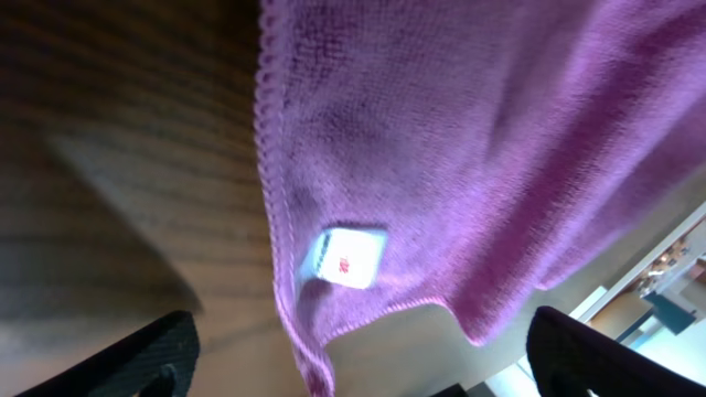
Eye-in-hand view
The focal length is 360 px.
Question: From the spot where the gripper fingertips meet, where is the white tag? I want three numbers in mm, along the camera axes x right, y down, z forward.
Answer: (-3, -15, 15)

